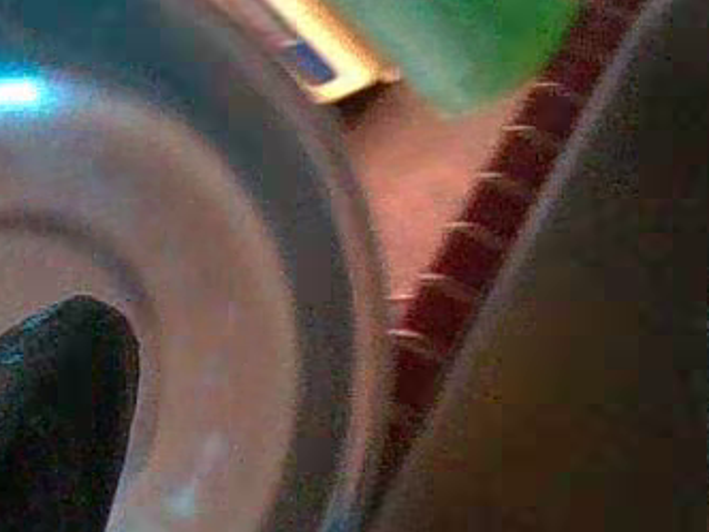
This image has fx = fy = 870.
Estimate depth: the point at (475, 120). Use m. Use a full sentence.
The z-distance from the camera to the point at (475, 120) is 0.289 metres.
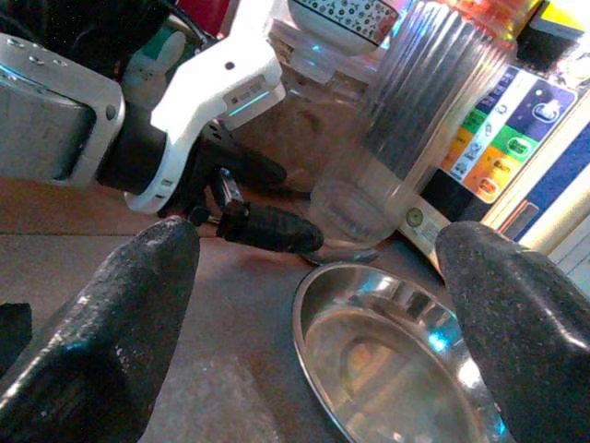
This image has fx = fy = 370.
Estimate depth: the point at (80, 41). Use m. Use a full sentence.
The z-distance from the camera to the point at (80, 41) is 0.265 metres.
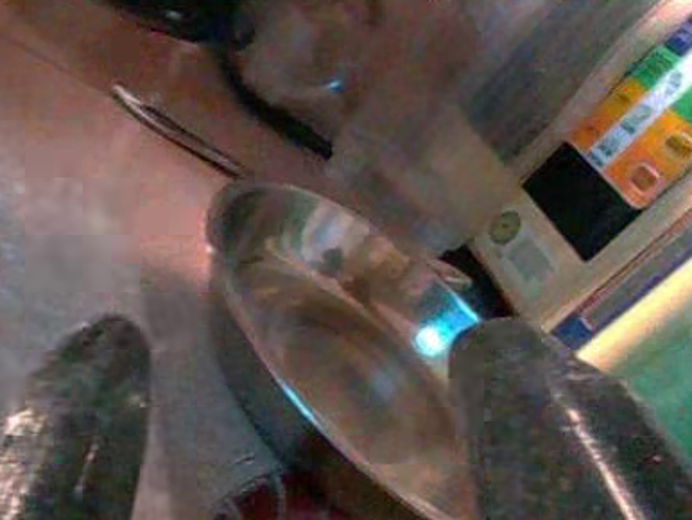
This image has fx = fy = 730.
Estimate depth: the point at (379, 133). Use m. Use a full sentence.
The z-distance from the camera to the point at (379, 133) is 0.429 metres.
